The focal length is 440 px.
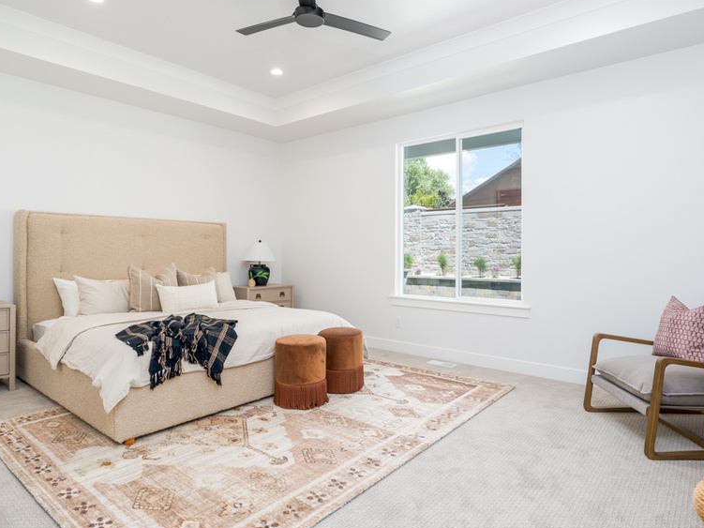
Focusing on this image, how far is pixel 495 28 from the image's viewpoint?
3.54 m

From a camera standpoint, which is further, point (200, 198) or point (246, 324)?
point (200, 198)

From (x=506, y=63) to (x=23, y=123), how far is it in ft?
13.7

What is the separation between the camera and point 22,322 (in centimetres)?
386

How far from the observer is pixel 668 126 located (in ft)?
10.7

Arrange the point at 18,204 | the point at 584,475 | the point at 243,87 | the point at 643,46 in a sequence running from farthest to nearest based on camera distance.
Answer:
the point at 243,87 > the point at 18,204 > the point at 643,46 > the point at 584,475

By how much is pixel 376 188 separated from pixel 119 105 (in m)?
2.80

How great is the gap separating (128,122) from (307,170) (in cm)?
211

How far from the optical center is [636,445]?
8.32ft

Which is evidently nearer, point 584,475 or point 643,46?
point 584,475

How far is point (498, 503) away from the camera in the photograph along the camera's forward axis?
198 cm

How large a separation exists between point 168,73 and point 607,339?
4.55 m

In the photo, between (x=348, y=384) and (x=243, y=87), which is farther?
(x=243, y=87)

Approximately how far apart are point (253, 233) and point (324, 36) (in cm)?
283

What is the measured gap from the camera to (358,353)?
352 cm

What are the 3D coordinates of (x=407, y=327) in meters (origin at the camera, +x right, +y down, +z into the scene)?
(0.62, 0.71, 4.90)

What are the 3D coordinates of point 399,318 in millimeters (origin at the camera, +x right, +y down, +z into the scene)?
(545, 608, 4957)

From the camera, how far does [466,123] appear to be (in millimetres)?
4402

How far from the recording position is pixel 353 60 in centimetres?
419

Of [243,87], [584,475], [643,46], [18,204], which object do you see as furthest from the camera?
[243,87]

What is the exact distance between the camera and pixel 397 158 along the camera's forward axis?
196 inches

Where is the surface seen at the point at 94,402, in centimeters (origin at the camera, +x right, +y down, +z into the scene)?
(-154, 83, 271)

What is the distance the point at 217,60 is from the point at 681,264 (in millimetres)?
4315
